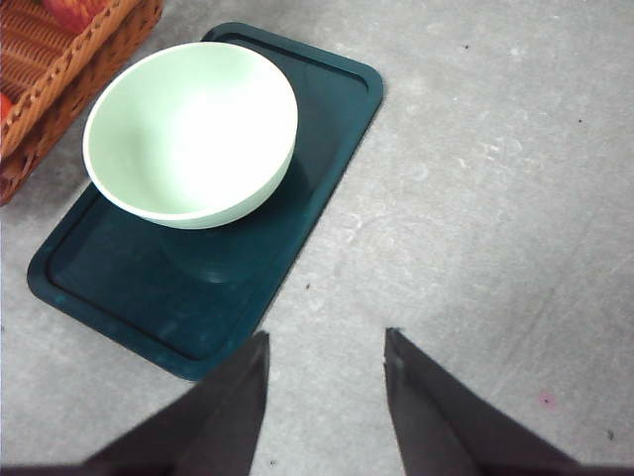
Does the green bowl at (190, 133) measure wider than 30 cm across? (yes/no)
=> no
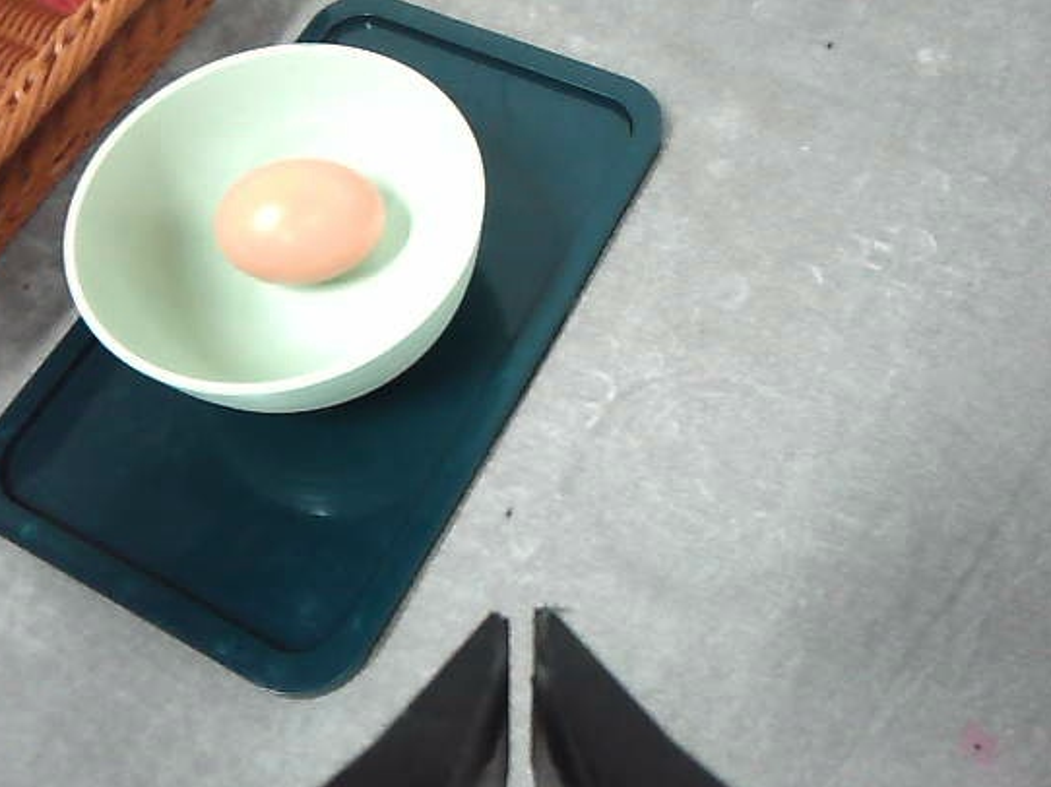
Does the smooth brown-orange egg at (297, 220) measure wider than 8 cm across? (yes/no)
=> no
